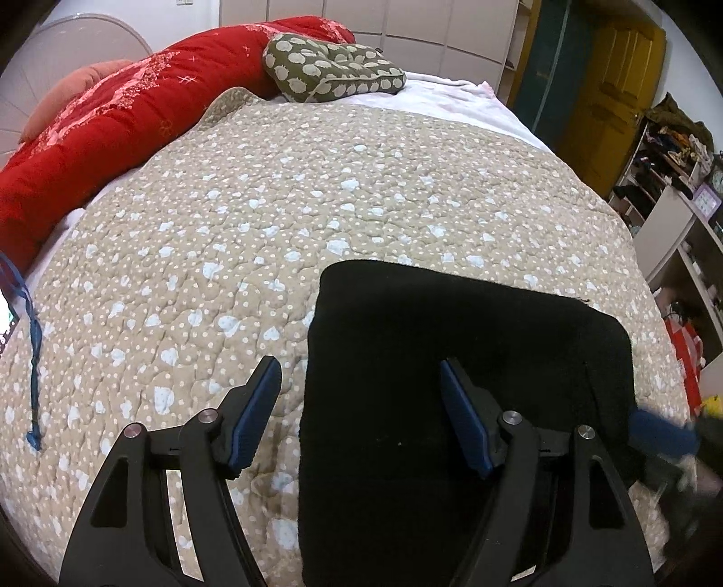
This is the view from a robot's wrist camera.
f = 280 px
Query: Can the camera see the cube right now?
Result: no
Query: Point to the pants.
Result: 406,346
